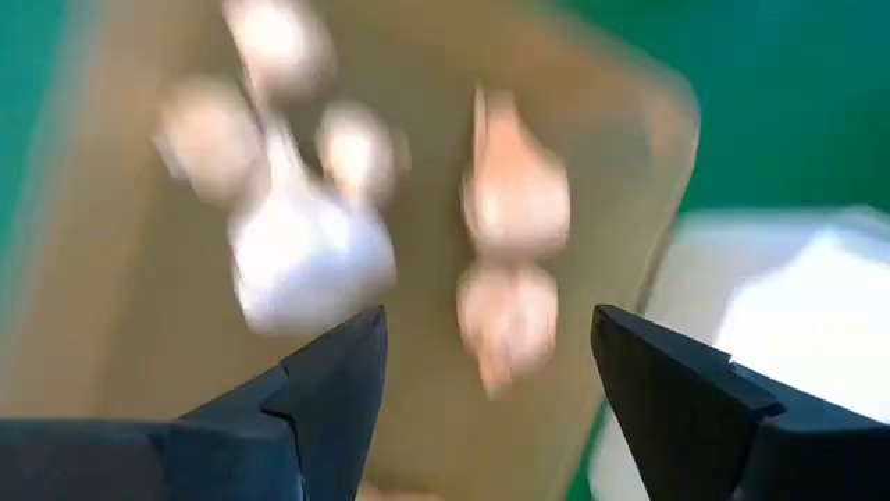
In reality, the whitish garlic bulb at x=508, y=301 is 41 mm wide.
